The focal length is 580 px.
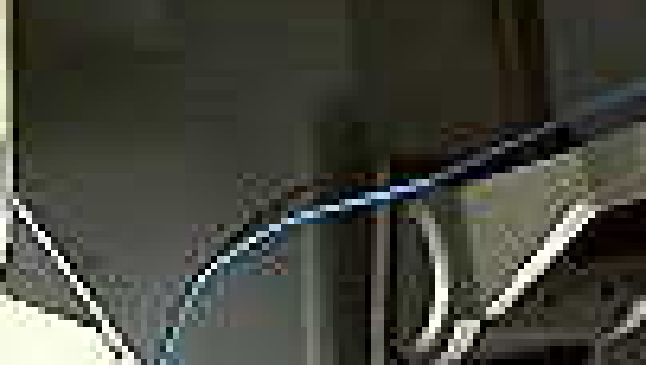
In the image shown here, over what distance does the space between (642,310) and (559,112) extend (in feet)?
0.59

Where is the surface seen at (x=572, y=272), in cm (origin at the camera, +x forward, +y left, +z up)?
(30.7, -13.0, -4.7)

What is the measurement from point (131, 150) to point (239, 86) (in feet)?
0.27

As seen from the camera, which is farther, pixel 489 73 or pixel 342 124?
pixel 489 73

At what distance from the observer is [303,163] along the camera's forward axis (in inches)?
15.61

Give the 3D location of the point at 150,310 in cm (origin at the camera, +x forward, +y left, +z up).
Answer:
(35.9, 10.7, -7.9)

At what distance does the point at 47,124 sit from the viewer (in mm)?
350

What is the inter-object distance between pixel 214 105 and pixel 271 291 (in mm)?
128

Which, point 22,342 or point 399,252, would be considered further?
point 22,342

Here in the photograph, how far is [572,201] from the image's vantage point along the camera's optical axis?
0.975 feet

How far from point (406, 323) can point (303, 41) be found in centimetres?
20.2

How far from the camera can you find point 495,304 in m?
0.33

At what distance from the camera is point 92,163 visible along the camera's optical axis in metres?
0.36

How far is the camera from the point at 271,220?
0.39 meters

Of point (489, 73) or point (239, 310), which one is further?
point (489, 73)

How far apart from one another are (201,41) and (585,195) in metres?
0.25

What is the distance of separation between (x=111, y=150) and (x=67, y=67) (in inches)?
2.29

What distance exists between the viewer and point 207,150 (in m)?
0.38

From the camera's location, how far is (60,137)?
1.154 ft

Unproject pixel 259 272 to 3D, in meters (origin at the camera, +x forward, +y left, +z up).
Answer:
(0.381, 0.042, -0.059)

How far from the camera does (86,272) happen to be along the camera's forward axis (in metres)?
0.35
